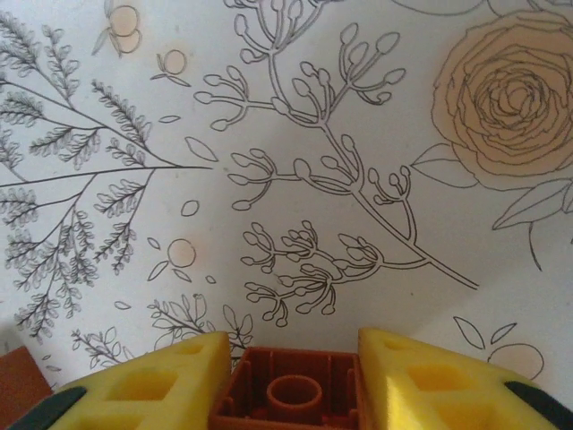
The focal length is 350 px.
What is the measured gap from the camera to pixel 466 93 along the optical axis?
8.4cm

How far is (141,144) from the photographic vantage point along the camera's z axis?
103 millimetres

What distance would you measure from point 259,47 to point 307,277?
0.208 ft

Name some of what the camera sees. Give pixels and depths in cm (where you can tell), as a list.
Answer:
- flower-printed tablecloth [295, 161]: 9.4 cm
- orange-brown brick [288, 401]

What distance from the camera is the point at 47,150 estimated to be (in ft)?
0.363

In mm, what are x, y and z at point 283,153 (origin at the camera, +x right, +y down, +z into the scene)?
(-2, -16, 94)

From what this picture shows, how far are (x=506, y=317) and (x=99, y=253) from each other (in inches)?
4.62

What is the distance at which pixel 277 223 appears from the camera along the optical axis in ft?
0.317

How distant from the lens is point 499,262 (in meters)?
0.086

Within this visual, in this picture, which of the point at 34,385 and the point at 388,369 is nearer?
the point at 388,369

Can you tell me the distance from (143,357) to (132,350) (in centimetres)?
4.2

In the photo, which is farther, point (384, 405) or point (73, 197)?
point (73, 197)

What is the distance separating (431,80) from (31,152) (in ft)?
0.400

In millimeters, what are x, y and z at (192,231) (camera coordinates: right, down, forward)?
(-28, 5, 103)

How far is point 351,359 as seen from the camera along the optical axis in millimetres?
91

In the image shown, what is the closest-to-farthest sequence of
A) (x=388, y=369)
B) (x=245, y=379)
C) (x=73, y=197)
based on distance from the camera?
(x=388, y=369) < (x=245, y=379) < (x=73, y=197)

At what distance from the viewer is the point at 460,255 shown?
0.286 feet

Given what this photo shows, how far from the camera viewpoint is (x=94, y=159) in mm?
107
